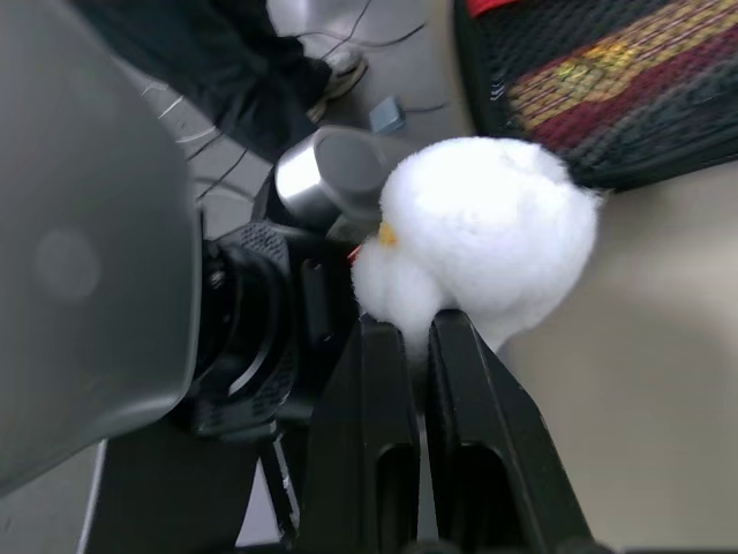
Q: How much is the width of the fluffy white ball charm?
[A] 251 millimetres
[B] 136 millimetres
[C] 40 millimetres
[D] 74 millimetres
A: [C]
